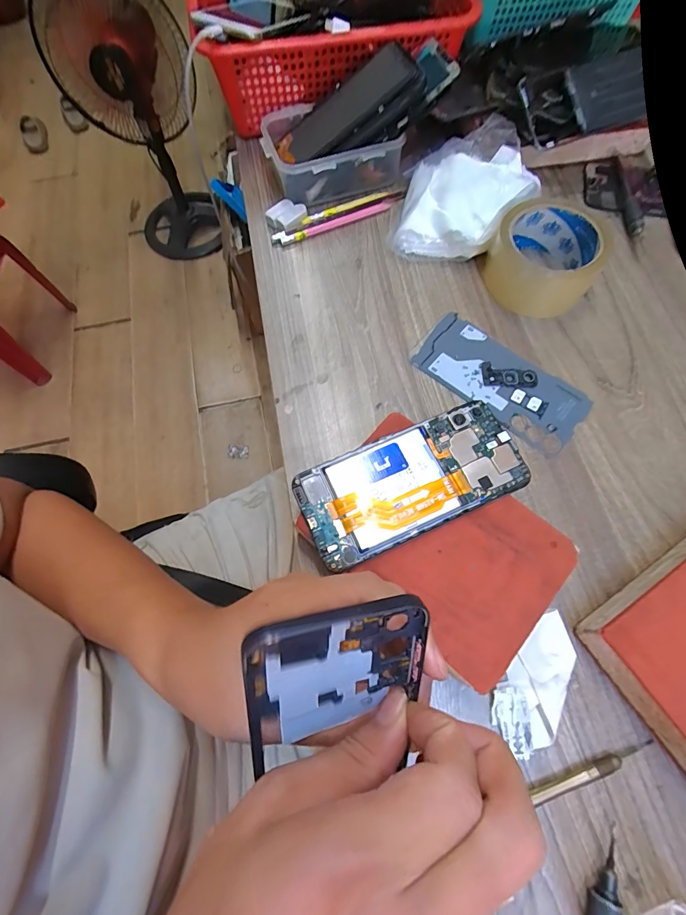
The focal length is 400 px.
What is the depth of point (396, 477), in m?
0.276
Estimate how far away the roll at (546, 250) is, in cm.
37.7
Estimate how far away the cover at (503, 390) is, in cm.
35.5
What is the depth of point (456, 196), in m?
0.386
